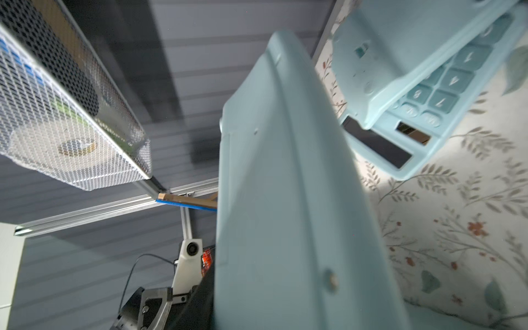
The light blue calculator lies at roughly 174 millimeters from the camera.
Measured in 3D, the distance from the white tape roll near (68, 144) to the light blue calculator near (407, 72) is 399 millimeters.
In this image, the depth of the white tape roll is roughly 242 millimeters.
